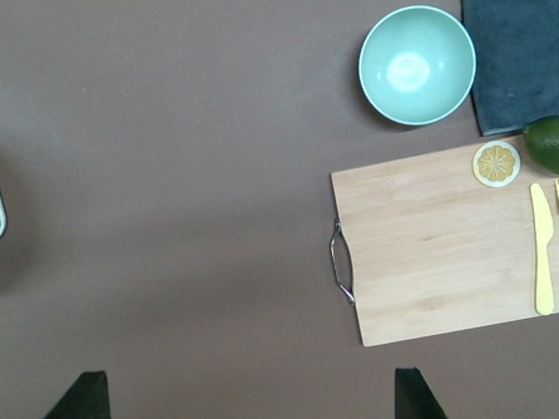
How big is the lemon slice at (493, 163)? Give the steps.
Physical size ≈ 5.8 cm
Edges: (473, 163), (519, 163)
Size in the image = 519 - 473 = 46 px
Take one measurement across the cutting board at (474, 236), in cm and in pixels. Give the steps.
Physical size ≈ 23.4 cm
Edges: (459, 148), (490, 324)
Size in the image = √((490 - 459)² + (324 - 148)²) = 179 px
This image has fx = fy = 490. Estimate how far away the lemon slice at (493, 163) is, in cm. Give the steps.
Distance = focal length × physical size / size in the image = 490 × 5.8 / 46 = 61.8 cm
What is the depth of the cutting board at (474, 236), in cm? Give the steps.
Distance = focal length × physical size / size in the image = 490 × 23.4 / 179 = 64.1 cm
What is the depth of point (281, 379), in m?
0.663
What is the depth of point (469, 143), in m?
0.613
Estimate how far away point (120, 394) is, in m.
0.675
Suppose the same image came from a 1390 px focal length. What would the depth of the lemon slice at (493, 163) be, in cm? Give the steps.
Distance = focal length × physical size / size in the image = 1390 × 5.8 / 46 = 175.3 cm
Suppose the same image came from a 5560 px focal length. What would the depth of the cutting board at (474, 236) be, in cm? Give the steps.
Distance = focal length × physical size / size in the image = 5560 × 23.4 / 179 = 726.8 cm
